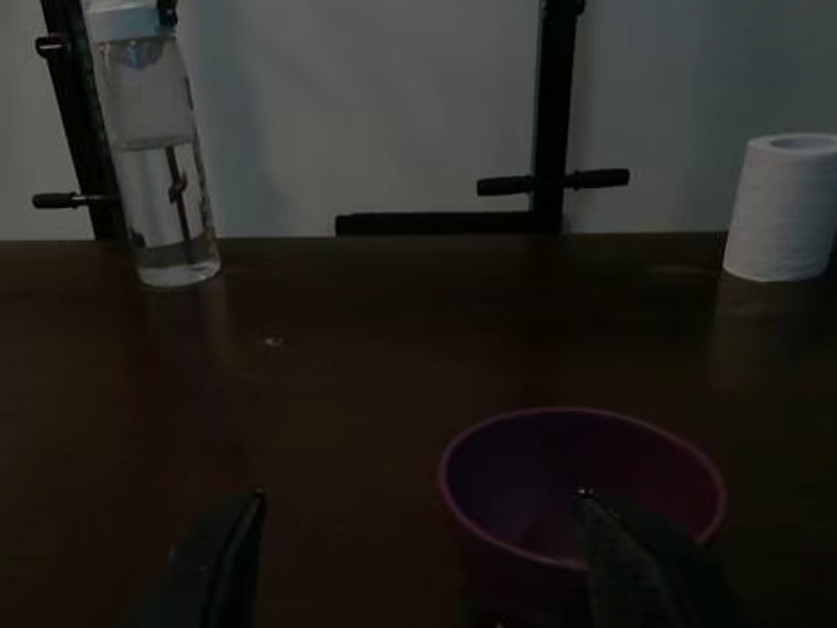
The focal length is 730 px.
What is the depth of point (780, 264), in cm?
53.2
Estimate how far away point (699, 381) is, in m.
0.417
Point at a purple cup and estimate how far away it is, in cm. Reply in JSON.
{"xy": [513, 472], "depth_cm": 27.5}
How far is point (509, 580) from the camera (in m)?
0.218
